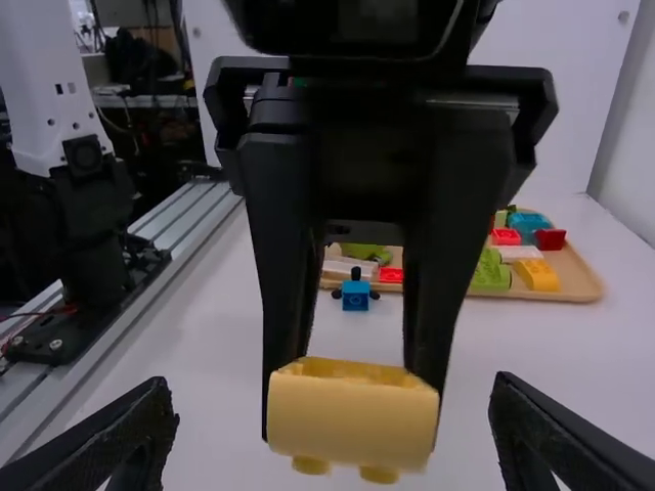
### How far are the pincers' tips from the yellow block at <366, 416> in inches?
0.9 inches

